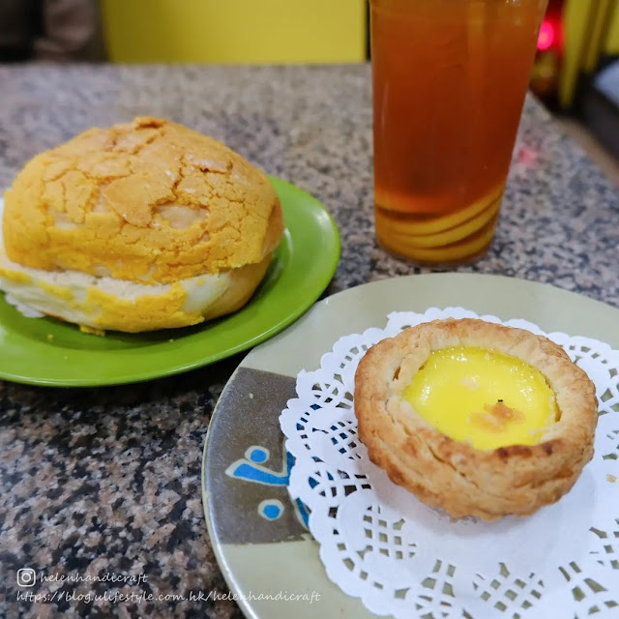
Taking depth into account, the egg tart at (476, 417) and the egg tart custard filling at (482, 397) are 1 centimeter apart.
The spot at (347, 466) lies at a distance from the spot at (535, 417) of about 6 centimeters.
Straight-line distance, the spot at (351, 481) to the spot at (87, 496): 8 centimeters.
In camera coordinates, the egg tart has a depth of 26 centimeters.
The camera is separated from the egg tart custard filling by 27 centimeters.
